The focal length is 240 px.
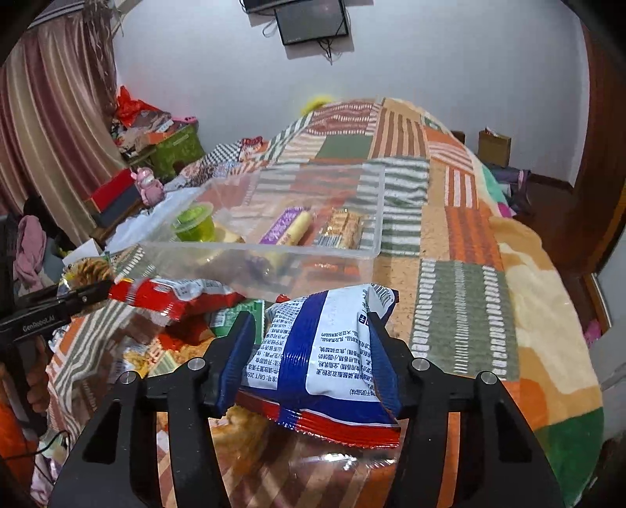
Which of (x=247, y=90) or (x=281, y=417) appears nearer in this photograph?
(x=281, y=417)

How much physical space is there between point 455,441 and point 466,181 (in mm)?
414

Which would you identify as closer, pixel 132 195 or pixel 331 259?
pixel 331 259

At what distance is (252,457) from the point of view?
0.324ft

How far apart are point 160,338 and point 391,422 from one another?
0.16 meters

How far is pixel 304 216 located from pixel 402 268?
130 mm

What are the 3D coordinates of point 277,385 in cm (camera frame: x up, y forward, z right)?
(-4.9, 8.5, -1.1)

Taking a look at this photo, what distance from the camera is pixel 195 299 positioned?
16.6cm

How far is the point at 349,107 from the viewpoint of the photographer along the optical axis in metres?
0.56

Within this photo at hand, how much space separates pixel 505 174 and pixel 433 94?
25.21 inches

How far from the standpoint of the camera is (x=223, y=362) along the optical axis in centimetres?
7.8

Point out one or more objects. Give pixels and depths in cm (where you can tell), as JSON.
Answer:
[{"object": "purple-wrapped stick", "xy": [288, 227], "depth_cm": 27.5}, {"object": "clear plastic box", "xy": [364, 250]}, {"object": "pink toy", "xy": [147, 186], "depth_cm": 90.8}, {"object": "cracker pack", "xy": [342, 231], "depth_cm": 25.1}, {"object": "green jelly cup", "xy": [194, 225], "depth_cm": 22.5}]

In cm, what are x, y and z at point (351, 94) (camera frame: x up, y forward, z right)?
(101.4, 121.6, 27.7)

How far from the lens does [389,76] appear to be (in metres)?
1.07

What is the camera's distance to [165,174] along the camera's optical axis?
134.4 cm

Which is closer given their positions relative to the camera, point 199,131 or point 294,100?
point 294,100

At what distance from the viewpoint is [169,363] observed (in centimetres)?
13.7

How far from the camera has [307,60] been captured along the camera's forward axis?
109.3 cm
